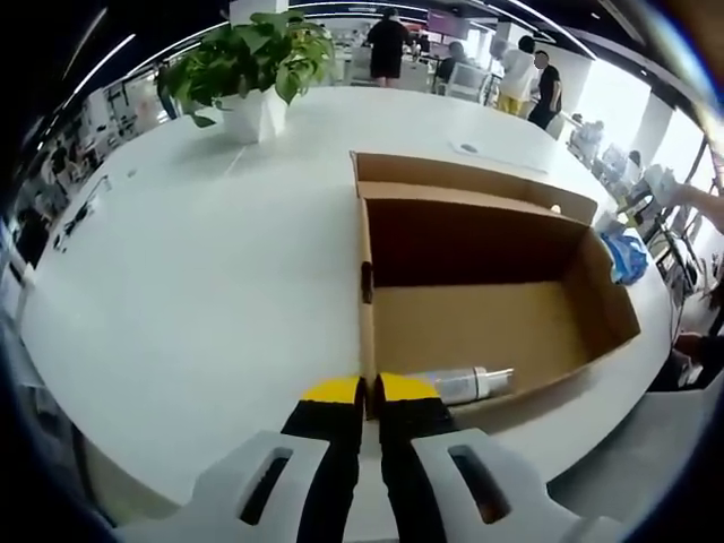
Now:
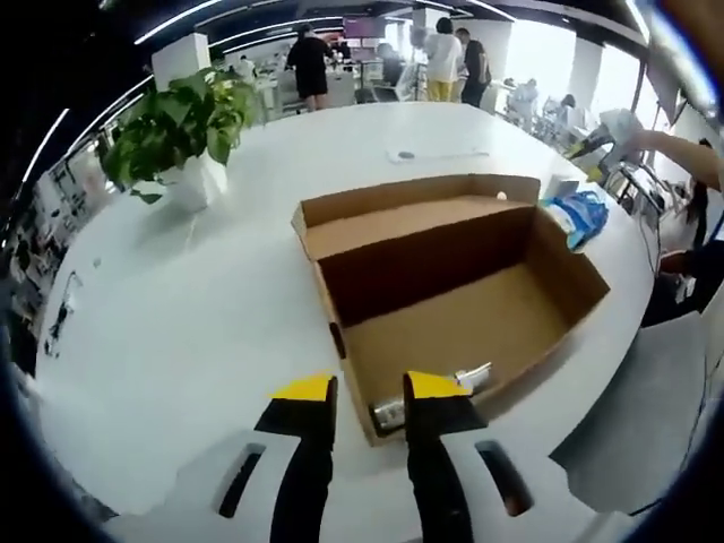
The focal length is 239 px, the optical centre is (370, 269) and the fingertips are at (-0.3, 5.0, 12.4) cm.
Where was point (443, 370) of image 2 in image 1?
[464, 362]
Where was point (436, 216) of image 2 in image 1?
[490, 202]
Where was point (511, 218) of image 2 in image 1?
[562, 231]
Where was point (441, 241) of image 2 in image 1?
[492, 226]
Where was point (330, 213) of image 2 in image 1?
[384, 173]
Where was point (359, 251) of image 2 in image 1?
[410, 204]
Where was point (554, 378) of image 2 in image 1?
[563, 409]
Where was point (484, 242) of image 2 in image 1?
[532, 245]
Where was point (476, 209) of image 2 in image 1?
[531, 208]
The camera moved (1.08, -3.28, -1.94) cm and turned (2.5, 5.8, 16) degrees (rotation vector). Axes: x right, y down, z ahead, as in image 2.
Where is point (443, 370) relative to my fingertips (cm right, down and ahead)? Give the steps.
Same point in image 1: (464, 362)
Lens distortion: too large to triangulate
Depth by eye ≈ 22.2 cm
Right of the camera ≈ 7.5 cm
Down from the camera ≈ 10.4 cm
From the fingertips = (right, down, depth) - fingertips = (7.5, 10.4, 22.2) - (-0.3, 5.0, 12.4) = (7.8, 5.4, 9.8) cm
Between the fingers? no
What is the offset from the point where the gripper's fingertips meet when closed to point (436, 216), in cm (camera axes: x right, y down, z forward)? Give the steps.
Same point in image 1: (490, 202)
Lens distortion: too large to triangulate
Depth by eye ≈ 26.4 cm
Right of the camera ≈ 7.5 cm
Down from the camera ≈ -6.1 cm
From the fingertips = (right, down, depth) - fingertips = (7.5, -6.1, 26.4) - (-0.3, 5.0, 12.4) = (7.8, -11.1, 14.0) cm
Between the fingers? no
